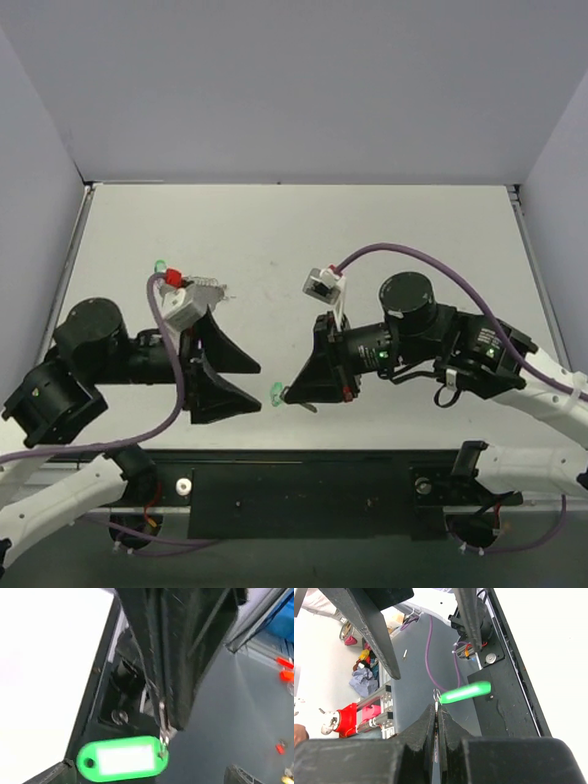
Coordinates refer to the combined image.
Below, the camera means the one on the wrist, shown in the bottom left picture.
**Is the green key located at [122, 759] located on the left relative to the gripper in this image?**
Yes

